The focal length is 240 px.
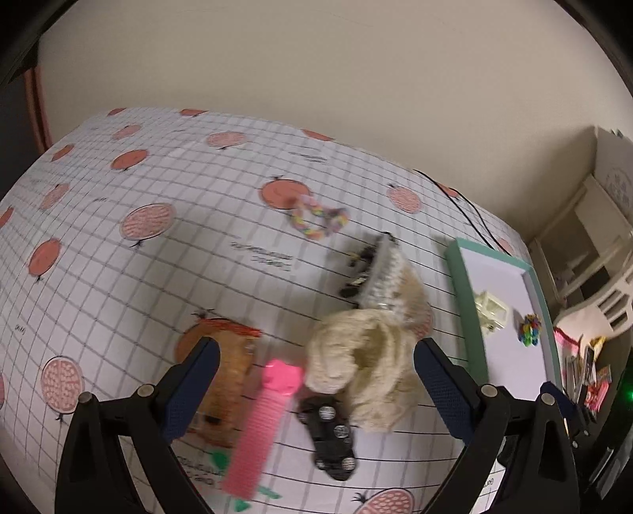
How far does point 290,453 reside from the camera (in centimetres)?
15.2

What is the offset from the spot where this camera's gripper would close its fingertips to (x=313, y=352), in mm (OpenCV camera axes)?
(-1, 22, 32)

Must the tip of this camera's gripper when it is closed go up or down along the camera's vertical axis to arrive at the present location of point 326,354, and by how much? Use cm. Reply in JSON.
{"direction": "down", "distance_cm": 2.3}

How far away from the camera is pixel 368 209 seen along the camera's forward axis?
32.9cm

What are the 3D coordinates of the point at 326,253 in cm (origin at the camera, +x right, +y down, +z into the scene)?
(1.3, -2.0, 26.8)

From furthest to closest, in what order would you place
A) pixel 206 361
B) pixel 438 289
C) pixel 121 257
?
pixel 438 289, pixel 121 257, pixel 206 361

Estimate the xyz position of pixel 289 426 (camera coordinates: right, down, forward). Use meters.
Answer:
(-0.020, 0.124, 0.164)

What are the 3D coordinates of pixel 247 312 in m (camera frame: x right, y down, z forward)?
(-0.061, 0.036, 0.210)

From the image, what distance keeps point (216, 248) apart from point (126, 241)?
0.116m

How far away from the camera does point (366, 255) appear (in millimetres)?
242

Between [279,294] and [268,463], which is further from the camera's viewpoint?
[279,294]

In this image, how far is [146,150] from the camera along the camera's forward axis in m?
0.307

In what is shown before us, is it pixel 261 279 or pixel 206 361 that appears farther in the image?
pixel 261 279

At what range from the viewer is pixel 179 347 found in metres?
0.177

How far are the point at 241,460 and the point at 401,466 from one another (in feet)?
0.477

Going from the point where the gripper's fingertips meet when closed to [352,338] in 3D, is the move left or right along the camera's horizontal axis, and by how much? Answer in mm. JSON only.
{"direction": "right", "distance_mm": 28}

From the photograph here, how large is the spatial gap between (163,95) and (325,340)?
0.656 metres

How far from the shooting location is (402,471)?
154 mm

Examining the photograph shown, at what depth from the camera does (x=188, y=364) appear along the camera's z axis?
0.264ft

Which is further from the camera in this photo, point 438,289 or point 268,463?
point 438,289

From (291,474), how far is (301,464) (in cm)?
1.2

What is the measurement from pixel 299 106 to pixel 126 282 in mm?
439

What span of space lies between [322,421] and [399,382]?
71 mm

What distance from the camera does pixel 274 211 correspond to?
28.5cm

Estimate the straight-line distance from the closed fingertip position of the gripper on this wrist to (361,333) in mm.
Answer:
65

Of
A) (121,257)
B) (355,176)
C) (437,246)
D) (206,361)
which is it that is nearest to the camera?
(206,361)

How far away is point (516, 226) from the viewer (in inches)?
18.94
